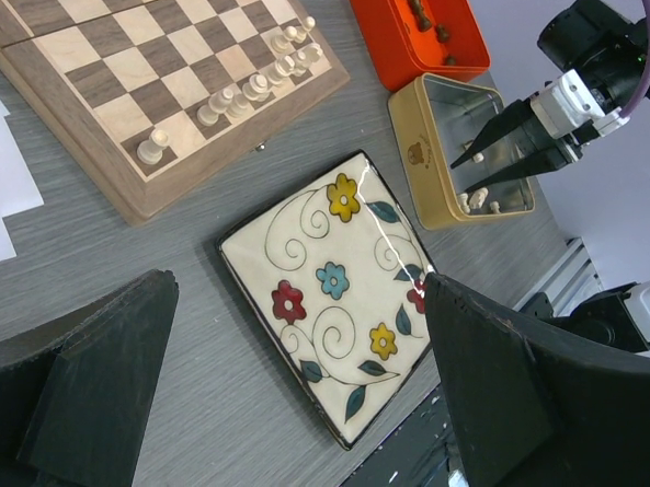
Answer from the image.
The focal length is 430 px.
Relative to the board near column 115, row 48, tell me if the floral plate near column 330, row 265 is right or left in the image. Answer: right
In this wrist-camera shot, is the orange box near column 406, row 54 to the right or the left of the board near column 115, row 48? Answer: right
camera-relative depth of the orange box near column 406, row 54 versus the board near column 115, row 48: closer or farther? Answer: farther
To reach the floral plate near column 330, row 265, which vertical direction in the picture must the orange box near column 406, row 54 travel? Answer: down
